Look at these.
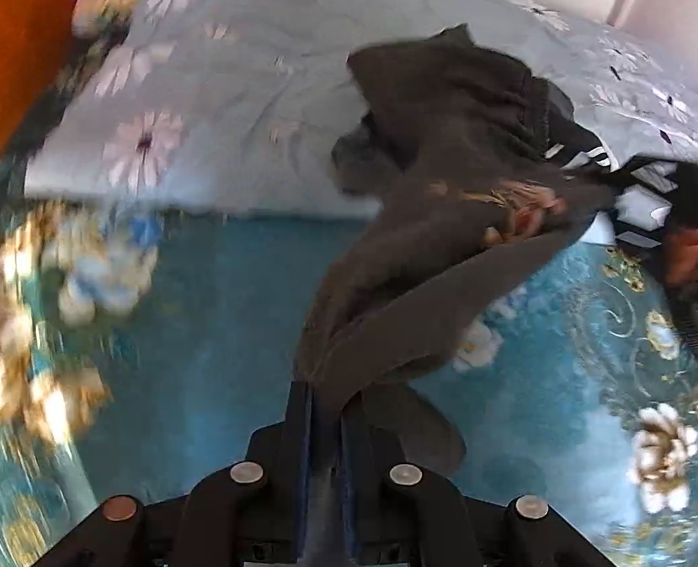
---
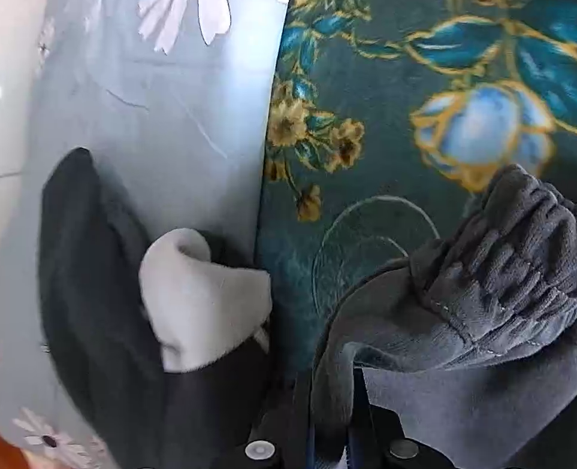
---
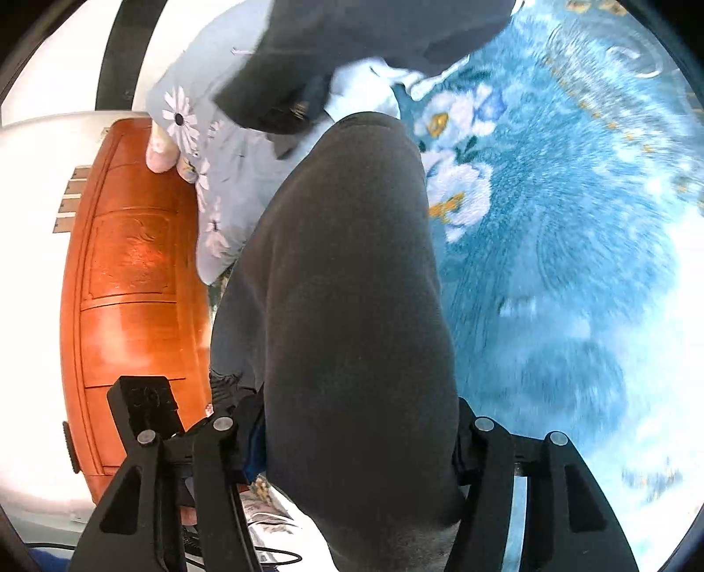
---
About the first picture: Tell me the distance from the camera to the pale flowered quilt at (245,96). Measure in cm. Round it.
57 centimetres
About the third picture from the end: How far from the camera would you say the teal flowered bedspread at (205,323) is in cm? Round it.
45 centimetres
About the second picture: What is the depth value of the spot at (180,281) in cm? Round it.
24 centimetres
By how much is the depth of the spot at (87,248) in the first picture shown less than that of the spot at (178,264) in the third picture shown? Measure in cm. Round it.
34 centimetres
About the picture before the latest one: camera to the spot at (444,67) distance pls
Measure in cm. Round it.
19 centimetres
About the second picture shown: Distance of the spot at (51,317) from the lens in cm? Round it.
33 centimetres
